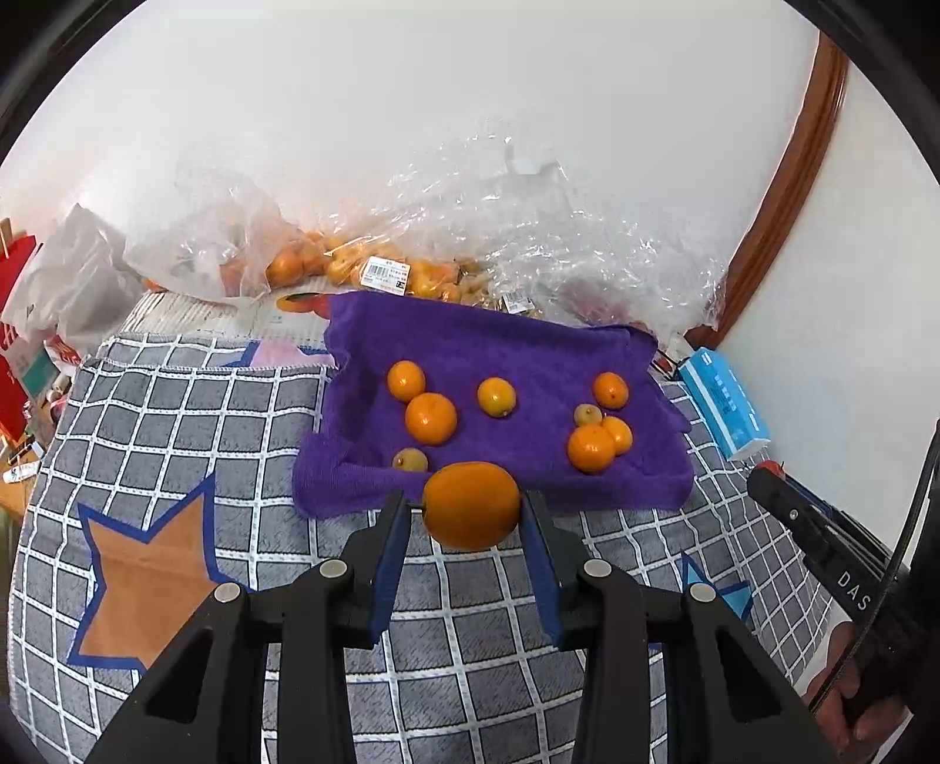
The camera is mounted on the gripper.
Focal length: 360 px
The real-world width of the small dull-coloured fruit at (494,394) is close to 3.5 centimeters.
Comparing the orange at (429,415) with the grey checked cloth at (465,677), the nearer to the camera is the grey checked cloth.
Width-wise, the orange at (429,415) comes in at 3.9 centimeters.
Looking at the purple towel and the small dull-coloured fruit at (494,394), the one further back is the purple towel.
